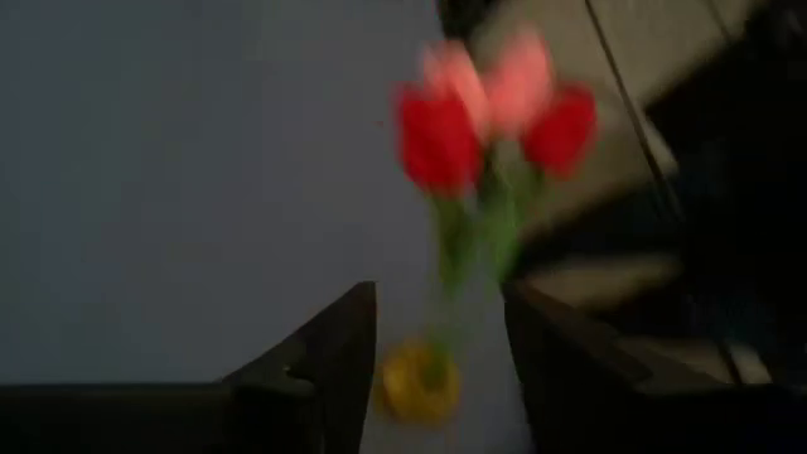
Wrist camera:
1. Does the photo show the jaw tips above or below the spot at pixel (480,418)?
above
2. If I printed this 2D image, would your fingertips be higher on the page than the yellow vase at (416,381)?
yes
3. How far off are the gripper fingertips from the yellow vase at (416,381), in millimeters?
255
